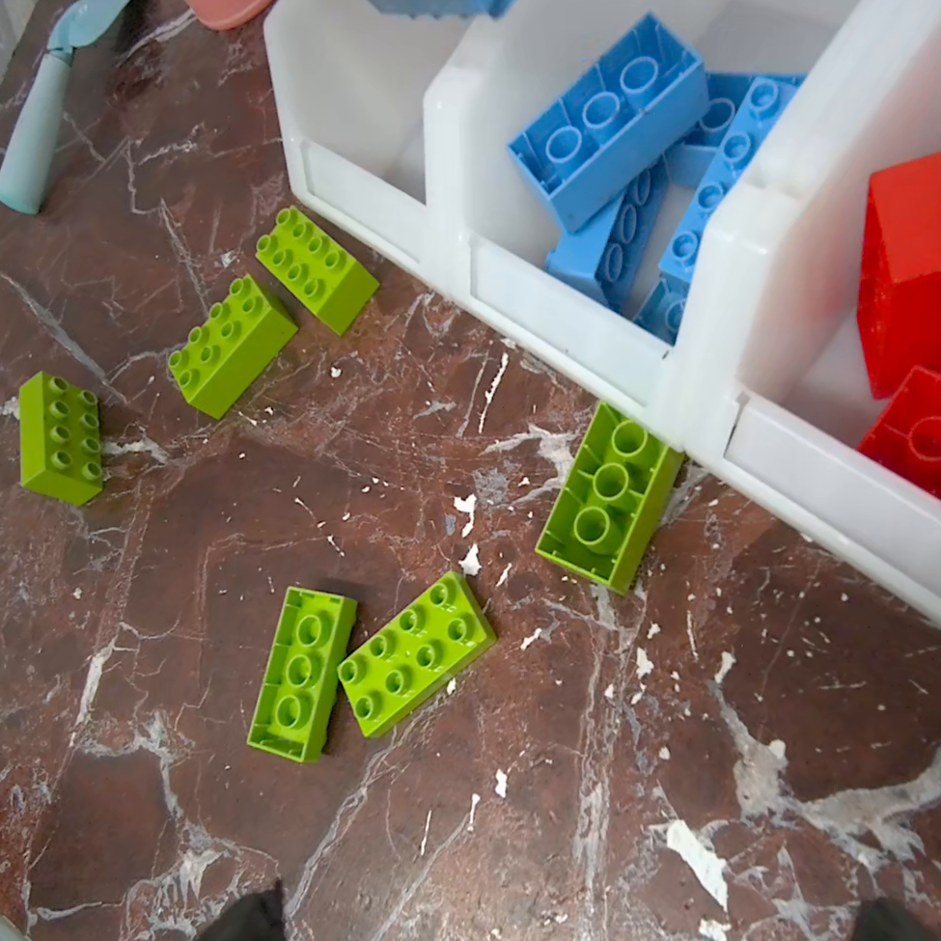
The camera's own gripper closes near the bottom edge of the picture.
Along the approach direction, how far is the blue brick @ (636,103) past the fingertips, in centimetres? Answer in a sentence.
Depth-wise, along the approach, the blue brick @ (636,103) lies in front of the fingers by 20.0cm.
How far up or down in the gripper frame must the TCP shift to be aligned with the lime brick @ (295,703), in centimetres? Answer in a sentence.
For the arm to point straight at the lime brick @ (295,703), its up/down shift in gripper coordinates is 9.0cm down.
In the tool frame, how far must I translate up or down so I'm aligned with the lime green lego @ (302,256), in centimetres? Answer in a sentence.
In the tool frame, the vertical correction needed to align with the lime green lego @ (302,256) is 6.5cm up.
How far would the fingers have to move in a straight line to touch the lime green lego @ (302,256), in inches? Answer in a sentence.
The separation between the fingertips and the lime green lego @ (302,256) measures 12.7in.
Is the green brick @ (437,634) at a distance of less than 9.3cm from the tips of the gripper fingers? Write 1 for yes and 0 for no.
0
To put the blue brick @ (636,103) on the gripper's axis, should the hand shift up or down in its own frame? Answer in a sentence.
In the gripper's frame, the vertical direction toward the blue brick @ (636,103) is up.
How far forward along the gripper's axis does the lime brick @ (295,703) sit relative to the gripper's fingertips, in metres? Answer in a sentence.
The along-axis distance from the fingertips to the lime brick @ (295,703) works out to 0.159m.
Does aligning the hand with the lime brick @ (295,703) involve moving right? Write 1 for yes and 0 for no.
0
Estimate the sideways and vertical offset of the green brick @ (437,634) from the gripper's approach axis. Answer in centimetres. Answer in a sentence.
To center the green brick @ (437,634) on the tool axis, the gripper moves 4.4cm left and 5.4cm down.
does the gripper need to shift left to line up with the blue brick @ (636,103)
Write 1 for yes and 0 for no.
0
